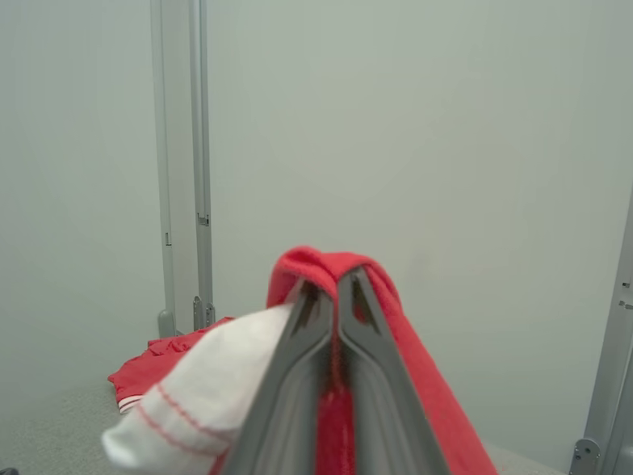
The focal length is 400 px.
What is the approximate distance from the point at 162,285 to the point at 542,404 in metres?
0.925

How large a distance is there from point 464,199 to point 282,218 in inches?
17.41

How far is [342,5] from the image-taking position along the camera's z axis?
79.4cm

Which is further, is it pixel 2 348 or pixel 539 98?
pixel 2 348

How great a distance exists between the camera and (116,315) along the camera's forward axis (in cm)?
100.4

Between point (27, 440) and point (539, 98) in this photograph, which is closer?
point (27, 440)

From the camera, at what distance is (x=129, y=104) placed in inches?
37.75

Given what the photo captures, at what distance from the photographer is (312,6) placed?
84.0 centimetres

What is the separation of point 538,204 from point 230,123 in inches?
29.60

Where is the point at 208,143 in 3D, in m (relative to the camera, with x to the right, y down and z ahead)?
(-0.296, -0.259, 1.107)

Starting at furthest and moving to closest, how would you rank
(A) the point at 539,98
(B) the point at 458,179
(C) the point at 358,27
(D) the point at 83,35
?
(D) the point at 83,35 > (C) the point at 358,27 > (B) the point at 458,179 > (A) the point at 539,98

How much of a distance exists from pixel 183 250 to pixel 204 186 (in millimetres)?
191

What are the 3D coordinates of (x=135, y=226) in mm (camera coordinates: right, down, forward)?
(-456, -27, 1009)

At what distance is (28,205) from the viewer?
83.6 centimetres

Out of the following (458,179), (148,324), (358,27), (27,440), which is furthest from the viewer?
(148,324)

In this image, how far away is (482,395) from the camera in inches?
28.45

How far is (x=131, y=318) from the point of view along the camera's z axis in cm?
103.4

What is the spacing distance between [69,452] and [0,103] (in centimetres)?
71.4

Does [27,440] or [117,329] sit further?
[117,329]

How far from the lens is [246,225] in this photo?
1057mm

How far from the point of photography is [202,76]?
1.057 m

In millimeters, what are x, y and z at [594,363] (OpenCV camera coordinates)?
(435, 198, 606)

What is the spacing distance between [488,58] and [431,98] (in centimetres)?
11.0
